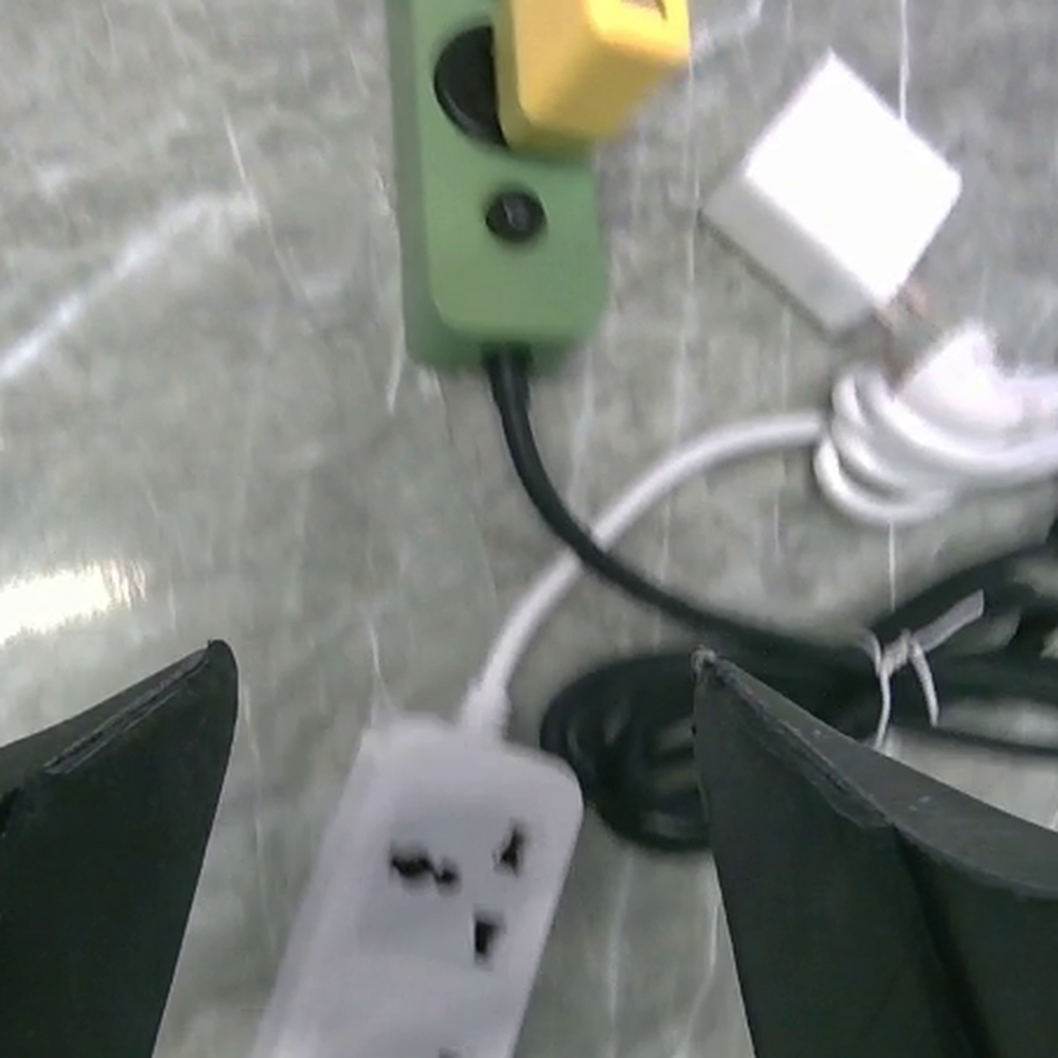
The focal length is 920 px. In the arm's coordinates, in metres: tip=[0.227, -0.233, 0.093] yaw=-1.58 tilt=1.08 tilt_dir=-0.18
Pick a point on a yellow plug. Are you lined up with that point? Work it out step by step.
Yellow plug: pixel (587, 43)
Spot straight below the gripper: (375, 692)
Gap right in the image: about 0.027 m
Gap up in the image: about 0.131 m
Image right, in the arm's axes = (cos(yaw), sin(yaw)) = (cos(-1.58), sin(-1.58)) = (-0.009, -1.000)
Image up, in the arm's axes = (-sin(yaw), cos(yaw)) = (1.000, -0.009)
Move = gap right * image right + gap up * image up = 0.027 * (-0.009, -1.000) + 0.131 * (1.000, -0.009) = (0.131, -0.028) m
Target = tip + move = (0.227, -0.233) + (0.131, -0.028) = (0.358, -0.261) m
Length of the move = sqrt(0.131^2 + (-0.028)^2) = 0.134 m
Lined up (within 0.02 m)? 0.134 >= 0.02, so no
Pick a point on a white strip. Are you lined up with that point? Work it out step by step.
White strip: pixel (433, 935)
Spot straight below the gripper: (375, 692)
Gap right in the image: about 0.009 m
Gap up in the image: about -0.054 m
Image right, in the arm's axes = (cos(yaw), sin(yaw)) = (cos(-1.58), sin(-1.58)) = (-0.009, -1.000)
Image up, in the arm's axes = (-sin(yaw), cos(yaw)) = (1.000, -0.009)
Move = gap right * image right + gap up * image up = 0.009 * (-0.009, -1.000) + (-0.054) * (1.000, -0.009) = (-0.054, -0.009) m
Target = tip + move = (0.227, -0.233) + (-0.054, -0.009) = (0.173, -0.242) m
Length of the move = sqrt((-0.054)^2 + (-0.009)^2) = 0.055 m
Lined up (within 0.02 m)? 0.055 >= 0.02, so no
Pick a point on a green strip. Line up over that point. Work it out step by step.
Green strip: pixel (491, 234)
Spot straight below the gripper: (375, 692)
Gap right in the image: about 0.019 m
Gap up in the image: about 0.109 m
Image right, in the arm's axes = (cos(yaw), sin(yaw)) = (cos(-1.58), sin(-1.58)) = (-0.009, -1.000)
Image up, in the arm's axes = (-sin(yaw), cos(yaw)) = (1.000, -0.009)
Move = gap right * image right + gap up * image up = 0.019 * (-0.009, -1.000) + 0.109 * (1.000, -0.009) = (0.109, -0.020) m
Target = tip + move = (0.227, -0.233) + (0.109, -0.020) = (0.336, -0.253) m
Length of the move = sqrt(0.109^2 + (-0.020)^2) = 0.111 m
Lined up already (within 0.02 m)? 0.111 >= 0.02, so no
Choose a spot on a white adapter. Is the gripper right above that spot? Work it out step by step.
White adapter: pixel (837, 188)
Spot straight below the gripper: (375, 692)
Gap right in the image: about 0.119 m
Gap up in the image: about 0.140 m
Image right, in the arm's axes = (cos(yaw), sin(yaw)) = (cos(-1.58), sin(-1.58)) = (-0.009, -1.000)
Image up, in the arm's axes = (-sin(yaw), cos(yaw)) = (1.000, -0.009)
Move = gap right * image right + gap up * image up = 0.119 * (-0.009, -1.000) + 0.140 * (1.000, -0.009) = (0.139, -0.120) m
Target = tip + move = (0.227, -0.233) + (0.139, -0.120) = (0.366, -0.353) m
Length of the move = sqrt(0.139^2 + (-0.120)^2) = 0.184 m
Lined up (within 0.02 m)? 0.184 >= 0.02, so no
